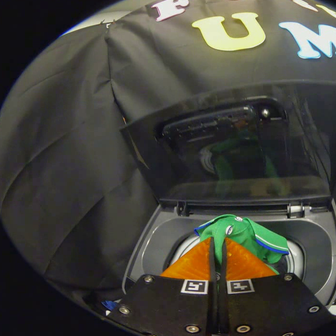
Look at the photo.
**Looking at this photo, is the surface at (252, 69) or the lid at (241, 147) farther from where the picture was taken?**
the surface at (252, 69)

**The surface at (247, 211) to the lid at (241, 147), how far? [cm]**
14.1 cm

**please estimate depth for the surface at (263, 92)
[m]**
0.134 m

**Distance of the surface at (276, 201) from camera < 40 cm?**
yep

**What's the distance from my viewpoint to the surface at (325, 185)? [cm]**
14.2 cm

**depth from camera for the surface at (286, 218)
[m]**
0.189 m

